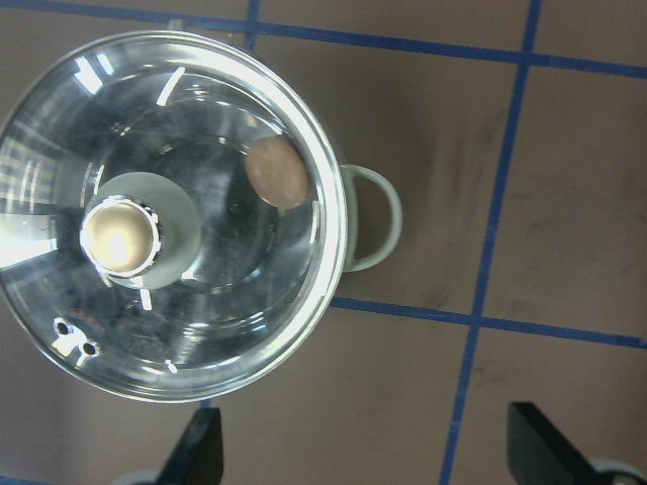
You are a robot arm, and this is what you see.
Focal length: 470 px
**Which one is closer up, the point at (73, 262) or the point at (369, 280)? Answer in a sentence.**
Looking at the point at (73, 262) and the point at (369, 280), the camera sits closer to the point at (73, 262).

**Order the point at (589, 125) and the point at (307, 301) by distance to the camera: which is closest? Answer in a sentence.**
Looking at the point at (589, 125) and the point at (307, 301), the camera sits closer to the point at (307, 301).

**For this image, determine the depth of the point at (445, 20). (in cm) Answer in a sentence.**
From where the picture was taken, the point at (445, 20) is about 40.3 cm away.

**Based on this photo, what's the distance between the point at (589, 125) and the point at (431, 139)? (in cm) Answer in a sentence.**
The point at (589, 125) and the point at (431, 139) are 13.7 cm apart.

**Tell me how far into the scene the point at (241, 243) sits, measured from the camera. (in cm) Answer in a sentence.**
Along the camera's viewing axis, the point at (241, 243) is 39.7 cm out.

**What is the depth value of the point at (431, 139)? (in cm) Answer in a sentence.**
Looking through the camera, the point at (431, 139) is about 41.6 cm away.

**Find the real distance, not the image one, between the point at (73, 262) and the point at (369, 280). (in cm) Answer in a sentence.**
The segment joining the point at (73, 262) and the point at (369, 280) has a length of 24.5 cm.

